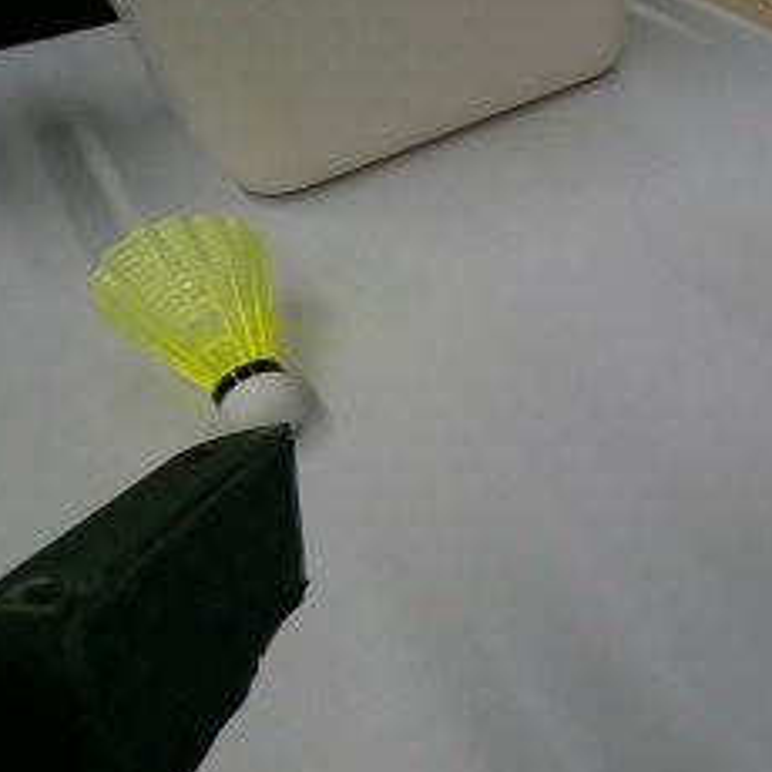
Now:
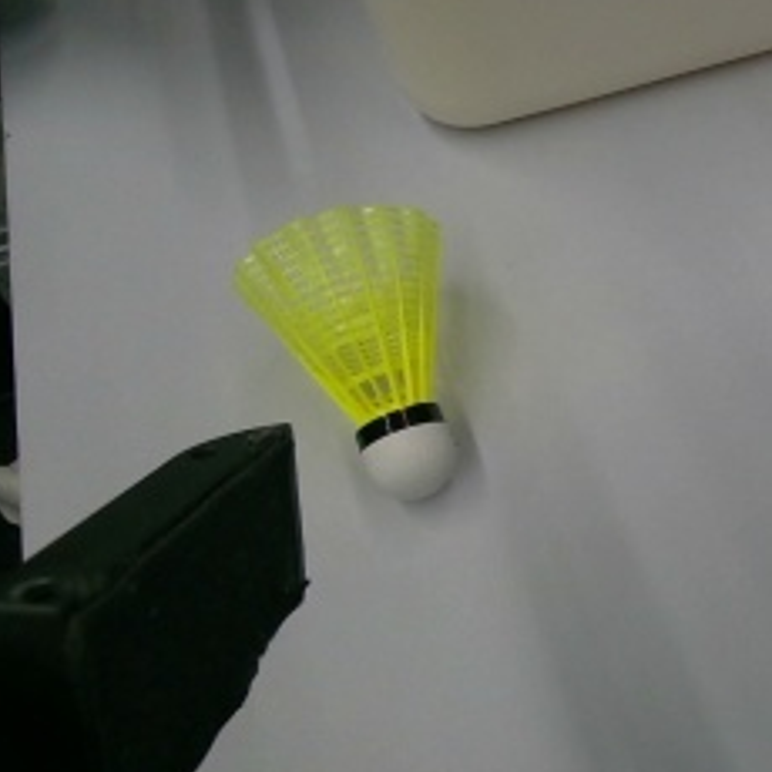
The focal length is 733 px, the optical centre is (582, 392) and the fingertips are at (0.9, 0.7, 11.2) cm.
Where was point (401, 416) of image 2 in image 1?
[247, 369]
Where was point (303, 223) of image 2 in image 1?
[142, 231]
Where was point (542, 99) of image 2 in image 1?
[340, 159]
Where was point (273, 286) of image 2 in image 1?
[123, 287]
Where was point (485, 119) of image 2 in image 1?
[296, 183]
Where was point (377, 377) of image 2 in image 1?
[223, 343]
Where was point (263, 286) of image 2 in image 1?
[114, 291]
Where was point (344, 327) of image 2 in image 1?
[189, 307]
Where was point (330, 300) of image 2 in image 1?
[175, 287]
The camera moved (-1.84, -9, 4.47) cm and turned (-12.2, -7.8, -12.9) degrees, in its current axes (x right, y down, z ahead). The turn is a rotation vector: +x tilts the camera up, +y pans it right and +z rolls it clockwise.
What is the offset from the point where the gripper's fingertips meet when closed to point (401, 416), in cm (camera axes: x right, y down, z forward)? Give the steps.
In image 1: (247, 369)
Lens distortion: small
Without the rotation = (247, 369) rotated by (12.2, 7.8, 12.9) degrees = (381, 152)
Shift in y = 152 − 416 = -264 px
Pixels from centre = 152 − 392 = -240 px
Depth = (focal length × move down − pixels from centre × move ahead) / shift = (733 × (-9) − (-240) × 4.47) / (-264) = (-6597 − (-1072.8)) / (-264) = -5524.2 / (-264) = 20.9 cm
Right of the camera = (x − centre x) × depth / focal length = (401 − 582) × 20.9 / 733 = -5.2 cm
Down from the camera = (y − centre y) × depth / focal length = (416 − 392) × 20.9 / 733 = 0.7 cm
Offset = (right, down, depth) − fingertips = (-5.2, 0.7, 20.9) − (0.9, 0.7, 11.2) = (-6.1, 0.0, 9.7) cm
Would the fingertips close on that exact spot? no
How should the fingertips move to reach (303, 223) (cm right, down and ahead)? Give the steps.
In image 1: (142, 231)
Lens distortion: small
Without the rotation = (142, 231) rotated by (12.2, 7.8, 12.9) degrees = (301, -13)
Shift in y = -13 − 223 = -236 px
Pixels from centre = -13 − 392 = -405 px
Depth = (focal length × move down − pixels from centre × move ahead) / shift = (733 × (-9) − (-405) × 4.47) / (-236) = (-6597 − (-1810.35)) / (-236) = -4786.65 / (-236) = 20.3 cm
Right of the camera = (x − centre x) × depth / focal length = (303 − 582) × 20.3 / 733 = -7.7 cm
Down from the camera = (y − centre y) × depth / focal length = (223 − 392) × 20.3 / 733 = -4.7 cm
Offset = (right, down, depth) − fingertips = (-7.7, -4.7, 20.3) − (0.9, 0.7, 11.2) = (-8.6, -5.4, 9.1) cm
Would the fingertips close on that exact spot? no
